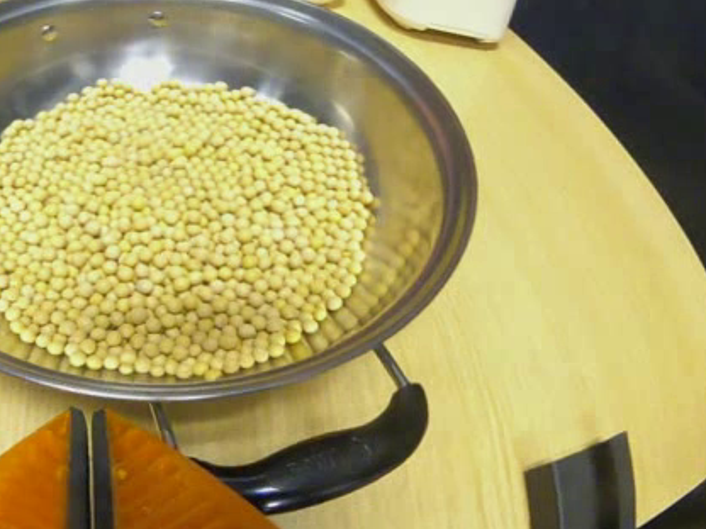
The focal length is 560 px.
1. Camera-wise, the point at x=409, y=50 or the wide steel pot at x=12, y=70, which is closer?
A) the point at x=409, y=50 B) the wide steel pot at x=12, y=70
B) the wide steel pot at x=12, y=70
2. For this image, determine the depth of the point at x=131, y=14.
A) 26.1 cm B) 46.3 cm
A) 26.1 cm
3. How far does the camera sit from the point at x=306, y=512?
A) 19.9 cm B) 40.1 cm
A) 19.9 cm
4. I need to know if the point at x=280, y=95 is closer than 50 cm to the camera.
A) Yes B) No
A) Yes
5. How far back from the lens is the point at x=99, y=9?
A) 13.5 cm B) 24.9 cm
B) 24.9 cm
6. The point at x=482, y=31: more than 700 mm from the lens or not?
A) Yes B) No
B) No
